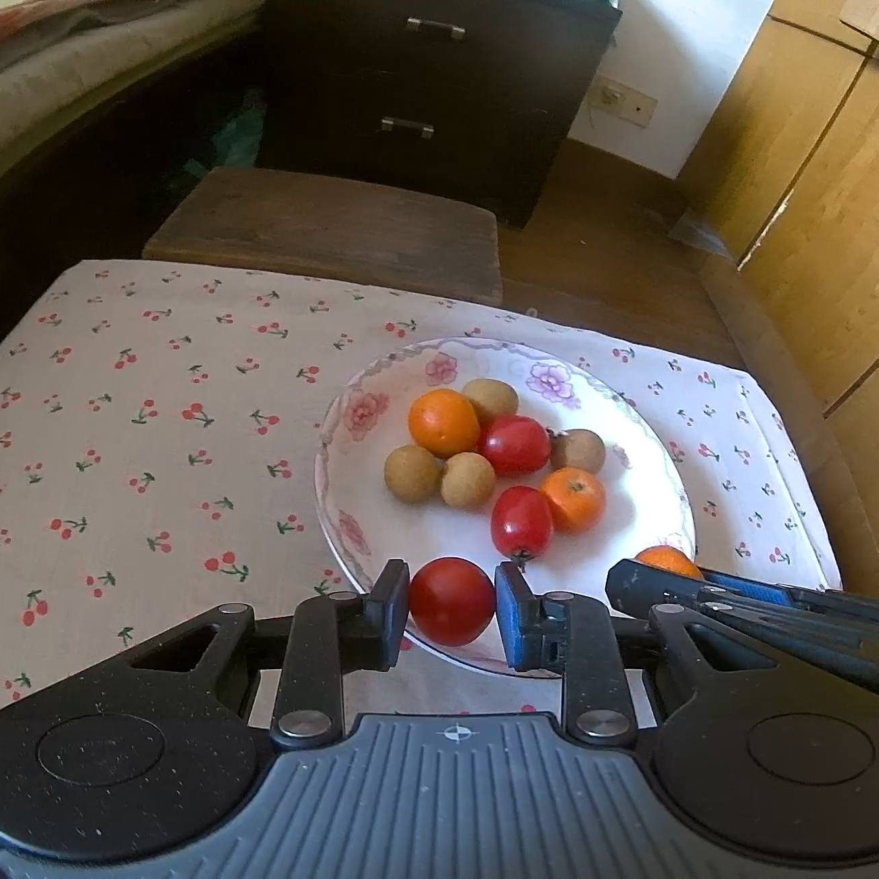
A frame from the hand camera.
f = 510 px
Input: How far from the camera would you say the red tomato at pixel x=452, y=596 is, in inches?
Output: Roughly 5.5 in from the viewpoint.
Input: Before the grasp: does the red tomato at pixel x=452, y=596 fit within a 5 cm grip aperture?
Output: yes
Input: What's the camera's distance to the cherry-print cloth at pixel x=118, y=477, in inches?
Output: 8.0 in, roughly.
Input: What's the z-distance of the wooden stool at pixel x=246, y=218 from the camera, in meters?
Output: 0.344 m, roughly.
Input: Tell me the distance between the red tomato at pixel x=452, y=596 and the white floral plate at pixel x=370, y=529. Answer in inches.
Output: Best guess: 3.3 in.
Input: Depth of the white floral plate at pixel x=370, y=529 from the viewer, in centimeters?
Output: 21.4 cm, roughly.
